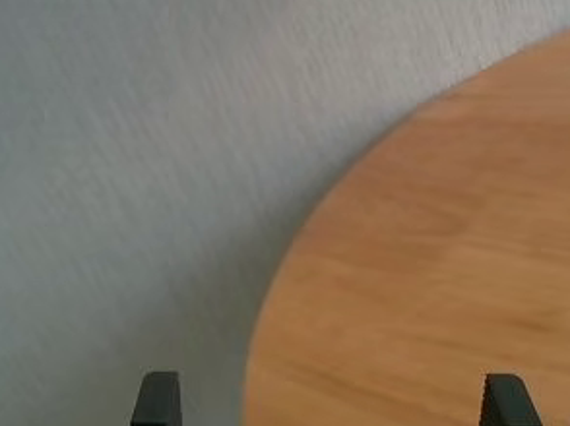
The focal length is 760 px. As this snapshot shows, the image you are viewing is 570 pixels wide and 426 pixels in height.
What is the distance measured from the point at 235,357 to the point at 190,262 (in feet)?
0.304

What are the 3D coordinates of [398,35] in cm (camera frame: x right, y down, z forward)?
(8.0, -12.6, 53.7)

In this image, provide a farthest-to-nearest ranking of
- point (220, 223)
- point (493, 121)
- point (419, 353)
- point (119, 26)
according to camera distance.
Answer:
point (220, 223), point (493, 121), point (119, 26), point (419, 353)

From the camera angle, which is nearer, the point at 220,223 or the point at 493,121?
the point at 493,121

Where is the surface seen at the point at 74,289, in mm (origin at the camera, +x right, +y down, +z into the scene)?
(-146, 53, 529)

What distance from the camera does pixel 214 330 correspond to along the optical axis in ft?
1.903

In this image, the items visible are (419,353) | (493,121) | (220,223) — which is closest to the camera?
(419,353)

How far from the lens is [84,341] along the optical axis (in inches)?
21.51

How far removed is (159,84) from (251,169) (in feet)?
0.298

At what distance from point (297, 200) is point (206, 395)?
6.80 inches

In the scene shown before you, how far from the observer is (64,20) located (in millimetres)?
457

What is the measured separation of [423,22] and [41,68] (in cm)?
26.3

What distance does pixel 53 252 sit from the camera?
0.513 metres

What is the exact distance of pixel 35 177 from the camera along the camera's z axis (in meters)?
0.489

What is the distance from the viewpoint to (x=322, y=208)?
0.495 metres

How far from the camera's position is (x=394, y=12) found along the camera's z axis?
1.737 ft

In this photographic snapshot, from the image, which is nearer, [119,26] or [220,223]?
[119,26]

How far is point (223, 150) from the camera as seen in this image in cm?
52.6

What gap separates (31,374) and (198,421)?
0.452 ft

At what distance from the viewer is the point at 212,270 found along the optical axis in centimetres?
56.0

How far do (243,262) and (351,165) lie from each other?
0.354 feet

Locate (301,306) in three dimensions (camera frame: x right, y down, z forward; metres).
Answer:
(0.009, 0.052, 0.421)

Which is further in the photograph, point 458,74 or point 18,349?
point 458,74
